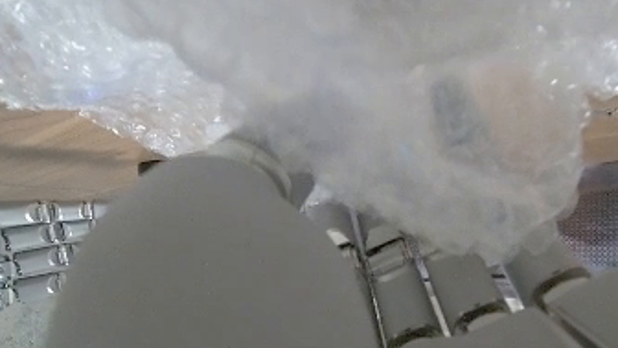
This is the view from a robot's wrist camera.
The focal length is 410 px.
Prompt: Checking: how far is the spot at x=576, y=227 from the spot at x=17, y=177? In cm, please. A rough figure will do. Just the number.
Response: 71

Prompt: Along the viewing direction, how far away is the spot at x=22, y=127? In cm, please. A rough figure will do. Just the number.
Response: 35

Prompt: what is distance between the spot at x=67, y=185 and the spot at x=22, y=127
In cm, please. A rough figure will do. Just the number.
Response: 29

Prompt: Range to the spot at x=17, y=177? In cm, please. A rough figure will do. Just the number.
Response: 56

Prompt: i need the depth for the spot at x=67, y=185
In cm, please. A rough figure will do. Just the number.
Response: 62

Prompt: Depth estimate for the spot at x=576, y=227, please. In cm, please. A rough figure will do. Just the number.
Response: 50

